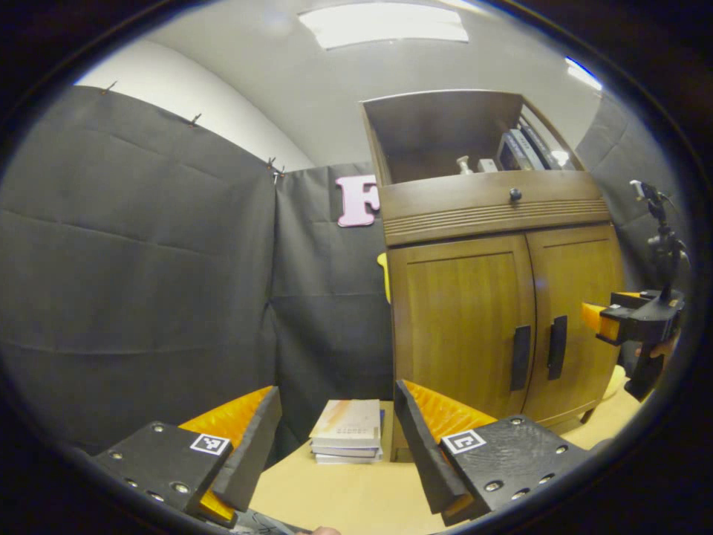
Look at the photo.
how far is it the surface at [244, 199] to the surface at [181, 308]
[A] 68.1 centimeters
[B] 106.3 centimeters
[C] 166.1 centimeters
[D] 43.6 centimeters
[A]
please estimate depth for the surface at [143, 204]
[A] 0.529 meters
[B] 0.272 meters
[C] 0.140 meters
[A]
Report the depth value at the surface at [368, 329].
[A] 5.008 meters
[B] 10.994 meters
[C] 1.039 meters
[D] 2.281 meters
[C]
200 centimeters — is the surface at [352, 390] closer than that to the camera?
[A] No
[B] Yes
[B]
